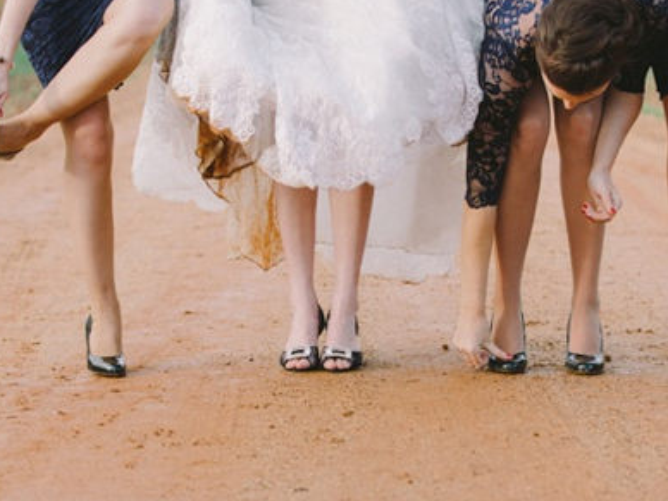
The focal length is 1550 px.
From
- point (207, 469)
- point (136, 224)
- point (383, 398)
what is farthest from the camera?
point (136, 224)

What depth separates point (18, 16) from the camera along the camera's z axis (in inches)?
197

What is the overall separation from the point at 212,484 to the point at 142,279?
373 centimetres

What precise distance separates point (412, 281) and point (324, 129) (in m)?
1.32

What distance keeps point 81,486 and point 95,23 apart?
5.84 feet

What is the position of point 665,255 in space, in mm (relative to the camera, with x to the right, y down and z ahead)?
(1809, 29, 8395)

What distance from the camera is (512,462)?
13.5ft

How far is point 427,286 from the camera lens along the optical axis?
24.2 feet

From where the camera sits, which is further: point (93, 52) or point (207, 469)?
point (93, 52)

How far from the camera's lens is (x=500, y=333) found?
528cm

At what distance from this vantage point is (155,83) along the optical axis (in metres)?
5.51

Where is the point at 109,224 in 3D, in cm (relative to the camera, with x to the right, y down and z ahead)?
(-78, -9, 540)

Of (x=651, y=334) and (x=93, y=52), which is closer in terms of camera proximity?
(x=93, y=52)

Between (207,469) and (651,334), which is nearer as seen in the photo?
(207,469)

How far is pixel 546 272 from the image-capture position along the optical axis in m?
7.82

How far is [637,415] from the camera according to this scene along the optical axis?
15.1 feet

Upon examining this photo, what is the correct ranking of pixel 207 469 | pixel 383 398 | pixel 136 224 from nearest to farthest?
pixel 207 469
pixel 383 398
pixel 136 224

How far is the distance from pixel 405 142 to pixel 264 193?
106 centimetres

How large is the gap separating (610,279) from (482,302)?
8.32ft

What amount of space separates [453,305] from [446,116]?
6.85ft

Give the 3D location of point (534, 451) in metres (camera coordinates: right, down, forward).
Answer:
(0.55, 0.55, 4.22)

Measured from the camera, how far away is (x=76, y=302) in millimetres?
7072

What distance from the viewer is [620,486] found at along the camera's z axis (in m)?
3.86
